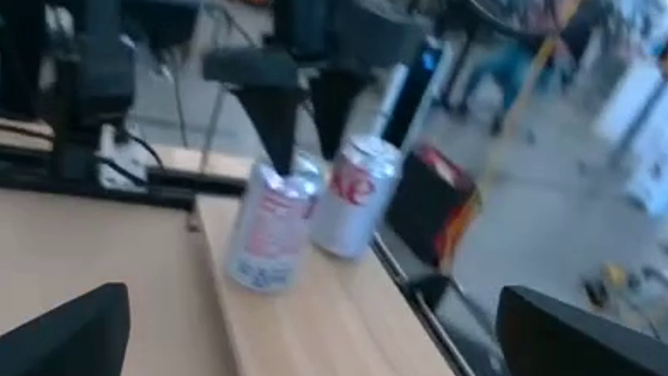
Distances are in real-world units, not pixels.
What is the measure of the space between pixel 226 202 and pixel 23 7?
567mm

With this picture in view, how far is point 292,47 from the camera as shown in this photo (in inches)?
15.85

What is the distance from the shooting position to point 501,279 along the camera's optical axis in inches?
109.25

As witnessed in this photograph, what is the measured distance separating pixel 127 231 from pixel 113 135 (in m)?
0.170

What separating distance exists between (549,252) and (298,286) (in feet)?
9.887

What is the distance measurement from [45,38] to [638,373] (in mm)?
1030

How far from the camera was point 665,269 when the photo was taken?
3517 mm

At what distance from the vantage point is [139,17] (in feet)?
3.484

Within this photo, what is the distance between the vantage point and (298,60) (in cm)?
40.8

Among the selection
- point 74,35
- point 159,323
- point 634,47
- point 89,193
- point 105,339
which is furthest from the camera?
point 634,47

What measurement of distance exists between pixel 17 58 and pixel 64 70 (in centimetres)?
48.0

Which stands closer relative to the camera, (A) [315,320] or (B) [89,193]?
(A) [315,320]

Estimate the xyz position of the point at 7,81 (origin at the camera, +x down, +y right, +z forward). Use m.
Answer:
(-0.191, -0.580, 0.932)

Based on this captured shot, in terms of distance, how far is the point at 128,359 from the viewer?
433mm

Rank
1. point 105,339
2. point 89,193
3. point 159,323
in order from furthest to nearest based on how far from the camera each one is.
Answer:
1. point 89,193
2. point 159,323
3. point 105,339

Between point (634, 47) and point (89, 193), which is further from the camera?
point (634, 47)

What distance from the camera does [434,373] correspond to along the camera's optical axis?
19.24 inches

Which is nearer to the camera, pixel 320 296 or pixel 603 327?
pixel 603 327

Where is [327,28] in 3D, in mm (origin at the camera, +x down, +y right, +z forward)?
(-113, -6, 404)

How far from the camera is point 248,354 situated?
428mm

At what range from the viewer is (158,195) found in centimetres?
64.5

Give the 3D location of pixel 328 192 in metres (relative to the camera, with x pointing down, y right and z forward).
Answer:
(0.005, -0.007, 0.582)

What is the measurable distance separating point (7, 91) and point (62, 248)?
57.6 cm
